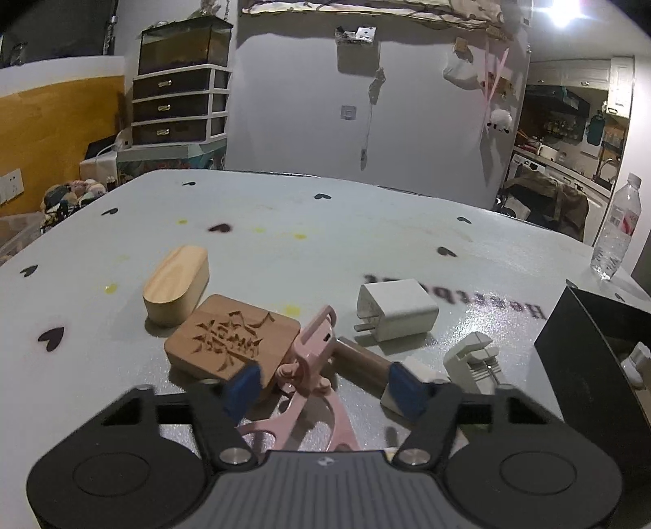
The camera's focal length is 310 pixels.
From this photo, how wide is the white charger at (392, 309)? Tell me briefly.
Answer:
roughly 6 cm
